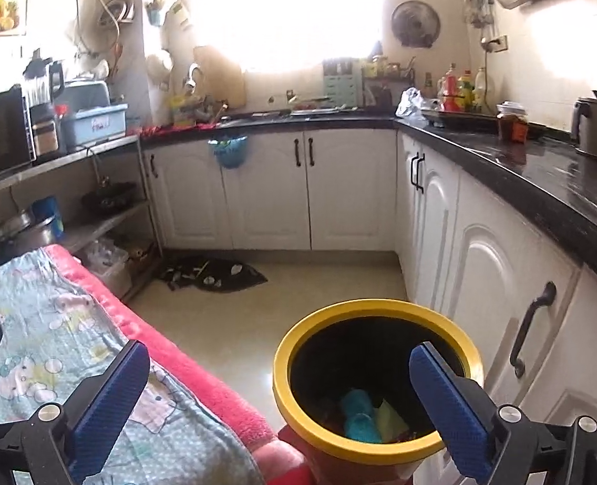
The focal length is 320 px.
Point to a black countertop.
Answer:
[572,188]

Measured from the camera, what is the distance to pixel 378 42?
1.639m

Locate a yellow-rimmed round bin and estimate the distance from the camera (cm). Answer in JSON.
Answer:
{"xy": [379, 451], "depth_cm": 25.7}

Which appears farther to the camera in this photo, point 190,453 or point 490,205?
point 490,205

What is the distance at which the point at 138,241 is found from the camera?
1627mm

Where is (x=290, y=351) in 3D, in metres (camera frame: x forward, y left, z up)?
(0.410, 0.009, -0.144)

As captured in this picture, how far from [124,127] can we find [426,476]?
6.115 feet

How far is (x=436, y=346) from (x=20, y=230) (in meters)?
1.333

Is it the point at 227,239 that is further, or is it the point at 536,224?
the point at 227,239

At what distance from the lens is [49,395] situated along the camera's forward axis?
0.846ft

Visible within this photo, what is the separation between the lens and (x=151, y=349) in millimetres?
346

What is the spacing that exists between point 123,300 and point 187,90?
1.150m

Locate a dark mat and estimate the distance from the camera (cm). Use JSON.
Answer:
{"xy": [219, 276], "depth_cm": 159.3}

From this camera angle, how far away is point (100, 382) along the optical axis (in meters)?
0.074

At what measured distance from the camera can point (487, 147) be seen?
475 millimetres

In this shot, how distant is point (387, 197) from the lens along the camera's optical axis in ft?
4.732

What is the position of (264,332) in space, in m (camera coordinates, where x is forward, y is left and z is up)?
(1.218, 0.130, -0.351)

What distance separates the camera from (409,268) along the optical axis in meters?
1.182

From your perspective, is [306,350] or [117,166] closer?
[306,350]

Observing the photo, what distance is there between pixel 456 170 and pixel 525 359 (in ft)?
1.363
